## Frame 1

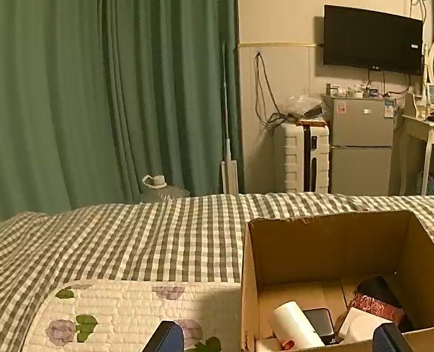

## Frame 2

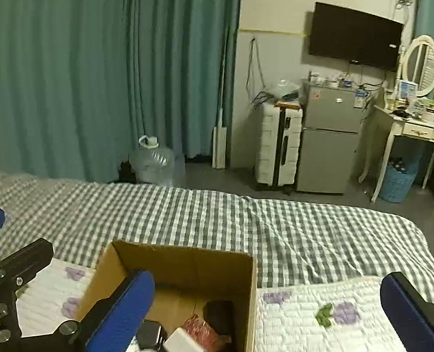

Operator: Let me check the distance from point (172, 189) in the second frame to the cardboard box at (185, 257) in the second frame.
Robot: It comes to 0.3 meters.
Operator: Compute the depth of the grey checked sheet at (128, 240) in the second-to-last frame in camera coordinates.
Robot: Close to 0.5 meters.
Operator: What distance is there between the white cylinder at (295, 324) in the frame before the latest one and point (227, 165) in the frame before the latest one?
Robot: The distance is about 2.1 meters.
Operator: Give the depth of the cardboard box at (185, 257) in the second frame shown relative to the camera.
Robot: About 0.4 meters from the camera.
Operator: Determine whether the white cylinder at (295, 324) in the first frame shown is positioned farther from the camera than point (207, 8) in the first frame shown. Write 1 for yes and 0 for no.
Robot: 0
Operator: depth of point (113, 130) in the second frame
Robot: 2.1 meters.
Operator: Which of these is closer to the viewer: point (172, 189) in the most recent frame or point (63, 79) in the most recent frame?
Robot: That would be point (172, 189) in the most recent frame.
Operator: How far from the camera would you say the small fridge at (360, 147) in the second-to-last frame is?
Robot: I'd say 1.9 meters.
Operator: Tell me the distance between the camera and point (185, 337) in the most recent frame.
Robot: Looks like 0.3 meters.
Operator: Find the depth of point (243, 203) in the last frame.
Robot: Depth: 0.6 meters.
